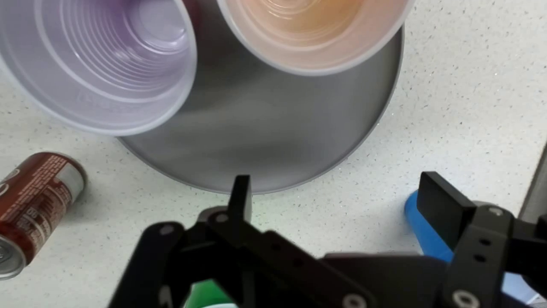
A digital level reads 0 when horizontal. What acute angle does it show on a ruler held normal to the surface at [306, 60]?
6°
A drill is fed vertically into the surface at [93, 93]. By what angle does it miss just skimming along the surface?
11°
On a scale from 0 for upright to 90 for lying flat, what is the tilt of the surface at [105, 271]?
90°
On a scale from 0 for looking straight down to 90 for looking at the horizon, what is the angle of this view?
32°
